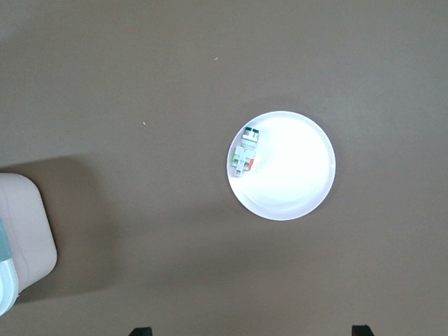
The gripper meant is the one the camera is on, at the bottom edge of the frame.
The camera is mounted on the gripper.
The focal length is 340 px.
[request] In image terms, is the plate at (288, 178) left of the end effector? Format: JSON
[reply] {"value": false}
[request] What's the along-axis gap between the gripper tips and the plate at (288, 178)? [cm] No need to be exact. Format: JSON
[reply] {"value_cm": 44}
